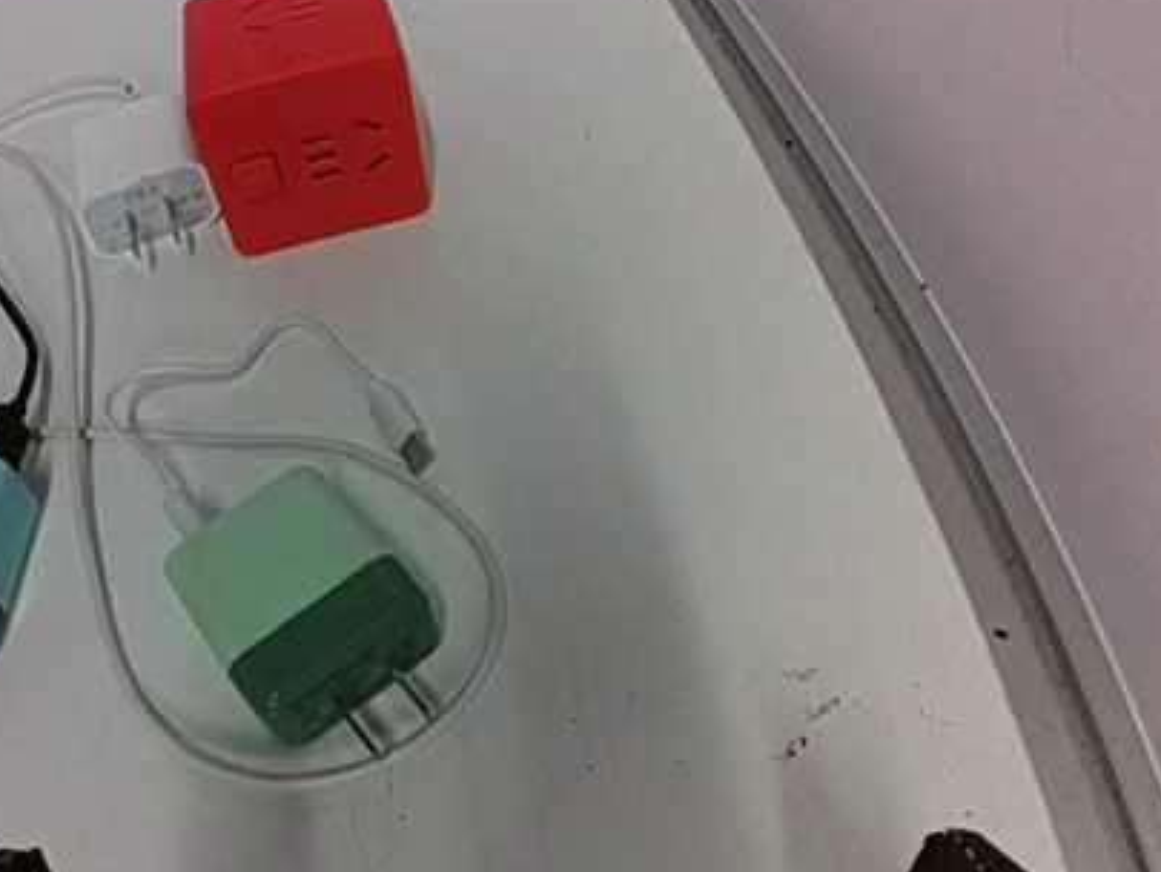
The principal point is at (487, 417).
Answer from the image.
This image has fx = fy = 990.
Q: With axes x right, y up, z forward, give the vector in inches that goes from the camera to the green adapter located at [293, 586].
A: [-1.5, -1.3, 7.4]
